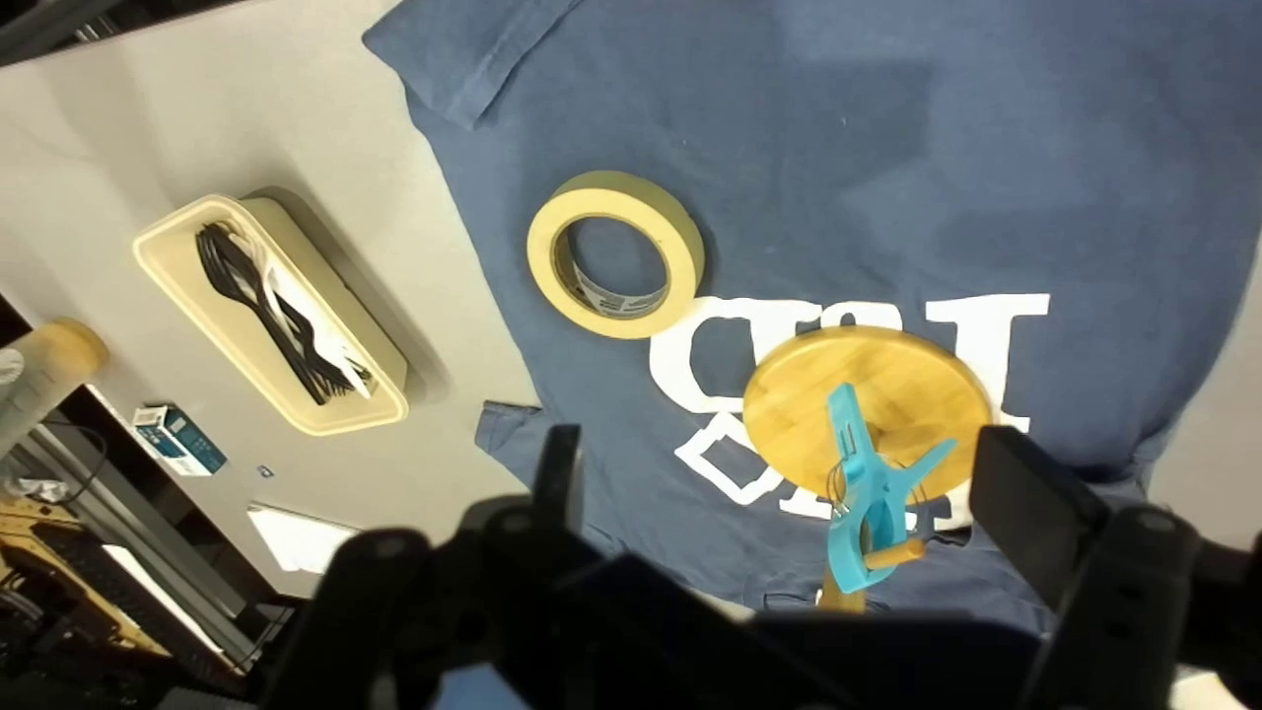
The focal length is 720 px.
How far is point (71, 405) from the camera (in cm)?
101.5
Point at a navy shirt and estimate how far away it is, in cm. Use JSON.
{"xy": [961, 171], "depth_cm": 37.8}
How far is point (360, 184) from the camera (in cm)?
52.1
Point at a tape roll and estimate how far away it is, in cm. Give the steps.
Pixel: (606, 193)
Endpoints: (537, 215), (694, 294)
Size in pixels = √((694 − 537)² + (294 − 215)²) = 176 px
Real size ≈ 11.1 cm
Distance = focal length × real size ÷ size in pixels = 720 × 11.1 ÷ 176 = 45.4 cm
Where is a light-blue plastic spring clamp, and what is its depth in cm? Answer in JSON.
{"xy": [878, 484], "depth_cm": 43.5}
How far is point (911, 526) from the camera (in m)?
0.57
